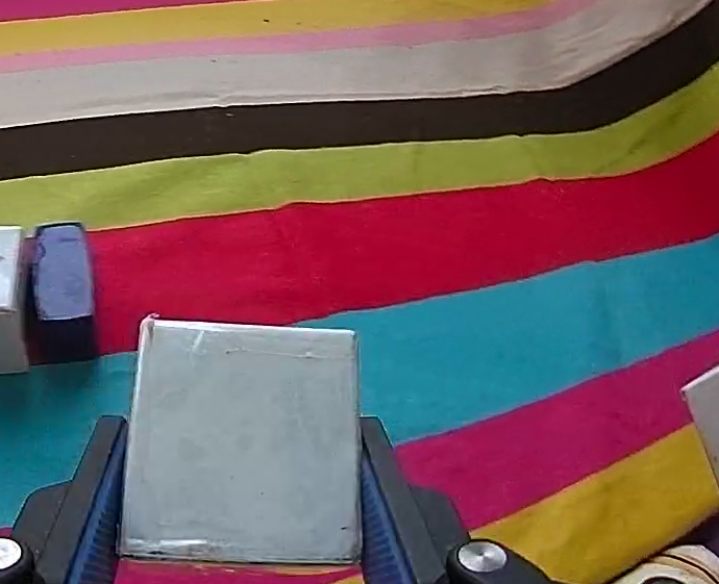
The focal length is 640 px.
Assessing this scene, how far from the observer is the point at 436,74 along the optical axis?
431 millimetres

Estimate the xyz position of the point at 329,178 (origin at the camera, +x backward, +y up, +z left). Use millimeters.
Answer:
(-333, 59, 15)

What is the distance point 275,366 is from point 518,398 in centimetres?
18.8

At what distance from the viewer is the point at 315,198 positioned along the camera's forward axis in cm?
31.9

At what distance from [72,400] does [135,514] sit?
14.2cm

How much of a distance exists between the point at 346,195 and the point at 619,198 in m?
0.195

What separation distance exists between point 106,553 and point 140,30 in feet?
1.253

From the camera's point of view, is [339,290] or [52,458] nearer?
[52,458]

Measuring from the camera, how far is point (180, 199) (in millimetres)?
295

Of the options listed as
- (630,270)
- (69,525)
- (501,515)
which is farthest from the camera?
(630,270)

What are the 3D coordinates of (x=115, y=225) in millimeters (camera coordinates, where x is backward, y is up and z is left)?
(-273, 30, 109)

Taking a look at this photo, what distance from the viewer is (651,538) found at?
24.7 centimetres

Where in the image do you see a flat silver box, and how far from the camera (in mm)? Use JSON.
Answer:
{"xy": [243, 439], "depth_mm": 102}

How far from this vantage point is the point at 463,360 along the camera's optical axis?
279 millimetres

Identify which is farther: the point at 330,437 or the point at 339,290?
the point at 339,290

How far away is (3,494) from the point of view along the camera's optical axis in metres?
0.186

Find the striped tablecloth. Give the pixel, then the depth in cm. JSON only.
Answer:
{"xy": [143, 64], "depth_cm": 36.0}

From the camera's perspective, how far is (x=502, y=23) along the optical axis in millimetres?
479

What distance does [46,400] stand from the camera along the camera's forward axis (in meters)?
0.213

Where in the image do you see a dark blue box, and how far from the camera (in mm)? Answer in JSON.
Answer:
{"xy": [65, 286], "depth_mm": 215}
